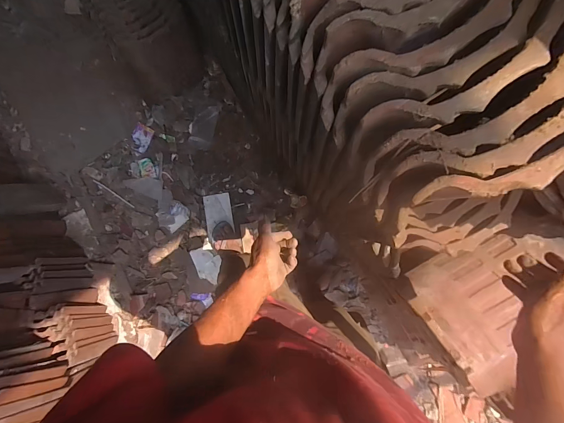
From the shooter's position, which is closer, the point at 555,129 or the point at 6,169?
the point at 555,129

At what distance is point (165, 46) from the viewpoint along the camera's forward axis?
114.2 cm

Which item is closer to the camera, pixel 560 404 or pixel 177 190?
pixel 560 404

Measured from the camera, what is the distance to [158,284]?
53.59 inches

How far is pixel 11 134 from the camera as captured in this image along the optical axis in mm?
1390

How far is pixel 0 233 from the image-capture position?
1058mm

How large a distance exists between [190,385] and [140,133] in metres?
1.23

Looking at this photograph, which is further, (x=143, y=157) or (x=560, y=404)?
(x=143, y=157)

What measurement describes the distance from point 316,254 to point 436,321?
675 millimetres

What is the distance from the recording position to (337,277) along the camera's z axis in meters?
1.29

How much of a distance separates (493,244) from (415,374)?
82.1cm

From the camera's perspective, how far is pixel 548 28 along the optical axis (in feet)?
1.23

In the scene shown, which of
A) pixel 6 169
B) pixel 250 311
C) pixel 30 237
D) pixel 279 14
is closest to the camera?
pixel 279 14

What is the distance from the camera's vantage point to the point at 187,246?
1.35 metres

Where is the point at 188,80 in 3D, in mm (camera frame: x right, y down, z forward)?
(-414, -569, 1345)

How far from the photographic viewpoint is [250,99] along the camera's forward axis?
130.0cm

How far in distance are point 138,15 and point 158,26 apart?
80mm

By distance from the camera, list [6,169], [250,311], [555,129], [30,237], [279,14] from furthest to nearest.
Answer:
[6,169], [30,237], [250,311], [279,14], [555,129]

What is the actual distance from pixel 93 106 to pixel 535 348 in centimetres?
165.9

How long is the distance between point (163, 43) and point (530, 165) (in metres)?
1.19

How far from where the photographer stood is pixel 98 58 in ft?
4.36

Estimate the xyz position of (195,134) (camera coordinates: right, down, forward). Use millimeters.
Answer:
(-384, -335, 1357)

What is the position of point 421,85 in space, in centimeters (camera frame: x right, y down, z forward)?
(16.0, -14.7, 39.2)
